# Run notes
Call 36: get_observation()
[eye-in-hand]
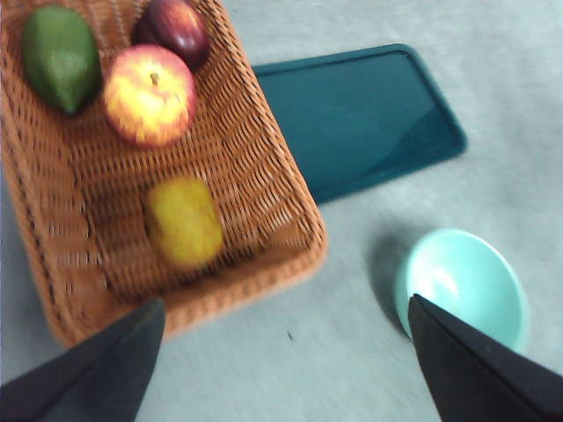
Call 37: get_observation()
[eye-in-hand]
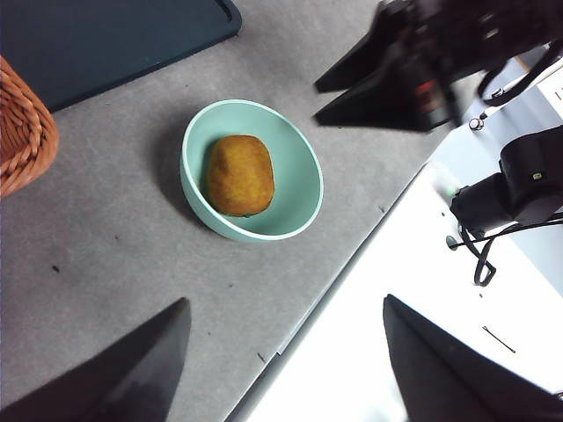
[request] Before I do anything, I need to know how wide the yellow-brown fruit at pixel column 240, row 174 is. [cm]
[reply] 5.4
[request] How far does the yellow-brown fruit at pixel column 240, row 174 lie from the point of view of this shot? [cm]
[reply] 31.2
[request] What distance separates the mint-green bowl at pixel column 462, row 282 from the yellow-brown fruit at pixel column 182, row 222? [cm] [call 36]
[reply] 28.7
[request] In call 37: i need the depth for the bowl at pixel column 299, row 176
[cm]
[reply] 35.9
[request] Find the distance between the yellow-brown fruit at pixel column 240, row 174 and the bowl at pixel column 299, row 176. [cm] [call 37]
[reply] 6.7
